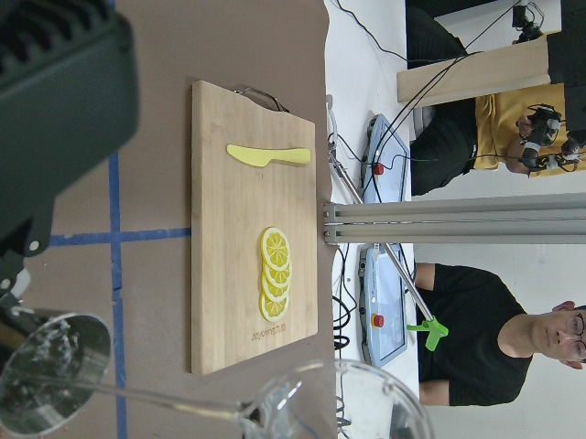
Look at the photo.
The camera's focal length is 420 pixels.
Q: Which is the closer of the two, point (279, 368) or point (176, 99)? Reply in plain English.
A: For point (279, 368) versus point (176, 99), closer to the camera is point (176, 99).
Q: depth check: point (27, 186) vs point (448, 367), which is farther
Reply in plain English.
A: Of the pair point (27, 186) and point (448, 367), the one farther out is point (448, 367).
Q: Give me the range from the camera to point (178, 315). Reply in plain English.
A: From the lens, point (178, 315) is about 46.0 centimeters away.
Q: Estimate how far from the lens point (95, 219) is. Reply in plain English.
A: Point (95, 219) appears at a camera distance of 38.8 centimeters.
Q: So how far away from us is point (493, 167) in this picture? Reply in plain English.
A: Measured from the camera, point (493, 167) is 167.7 centimeters away.
